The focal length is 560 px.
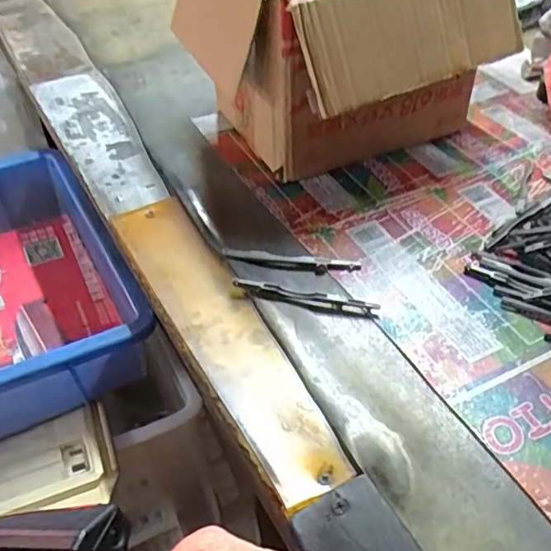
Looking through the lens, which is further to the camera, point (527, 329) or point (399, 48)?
point (399, 48)

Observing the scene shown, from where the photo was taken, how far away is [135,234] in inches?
17.88

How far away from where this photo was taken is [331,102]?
41.4 centimetres

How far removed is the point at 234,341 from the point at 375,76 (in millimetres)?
221

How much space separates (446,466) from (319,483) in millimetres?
72

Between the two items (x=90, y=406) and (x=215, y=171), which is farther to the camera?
(x=215, y=171)

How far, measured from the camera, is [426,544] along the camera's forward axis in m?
0.268

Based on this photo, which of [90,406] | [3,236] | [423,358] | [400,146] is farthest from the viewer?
[3,236]

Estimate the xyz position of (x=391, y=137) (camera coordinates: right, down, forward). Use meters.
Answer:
(0.107, -0.125, 0.518)

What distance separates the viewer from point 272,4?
39.7 centimetres

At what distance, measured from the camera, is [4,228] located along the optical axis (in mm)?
618

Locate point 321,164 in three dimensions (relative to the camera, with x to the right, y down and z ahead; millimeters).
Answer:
(41, -97, 507)

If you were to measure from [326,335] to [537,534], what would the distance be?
170mm

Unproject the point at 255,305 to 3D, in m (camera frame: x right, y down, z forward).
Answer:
(-0.013, 0.021, 0.388)

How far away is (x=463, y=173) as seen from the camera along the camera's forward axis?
0.505 metres

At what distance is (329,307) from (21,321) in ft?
0.976

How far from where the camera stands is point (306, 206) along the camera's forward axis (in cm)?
47.2

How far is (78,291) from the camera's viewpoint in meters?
0.556

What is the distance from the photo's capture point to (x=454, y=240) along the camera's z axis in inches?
17.36

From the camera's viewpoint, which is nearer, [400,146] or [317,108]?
[317,108]

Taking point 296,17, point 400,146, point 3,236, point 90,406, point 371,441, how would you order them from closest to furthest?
point 371,441
point 296,17
point 90,406
point 400,146
point 3,236

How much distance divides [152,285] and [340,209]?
16.5 centimetres

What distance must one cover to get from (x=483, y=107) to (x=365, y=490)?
455 millimetres
